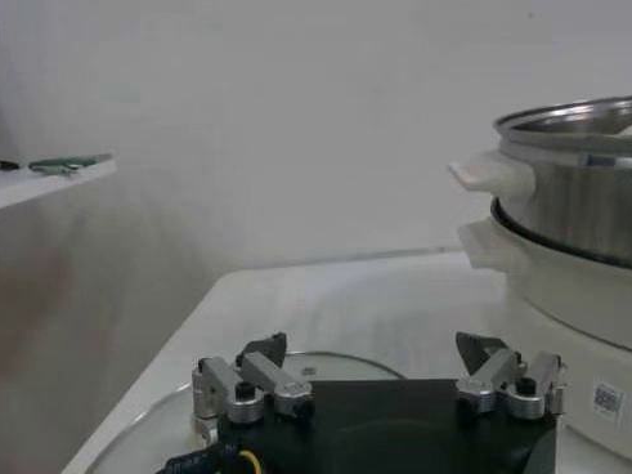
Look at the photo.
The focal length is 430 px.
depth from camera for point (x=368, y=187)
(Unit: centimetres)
approx. 65.7 cm
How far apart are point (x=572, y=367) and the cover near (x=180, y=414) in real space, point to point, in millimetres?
approx. 327 mm
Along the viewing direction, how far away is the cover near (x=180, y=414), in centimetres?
approx. 39.2 cm
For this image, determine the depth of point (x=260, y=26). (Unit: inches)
approx. 23.6 in
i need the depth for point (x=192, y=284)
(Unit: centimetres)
approx. 76.0 cm
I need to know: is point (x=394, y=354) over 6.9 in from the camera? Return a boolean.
true
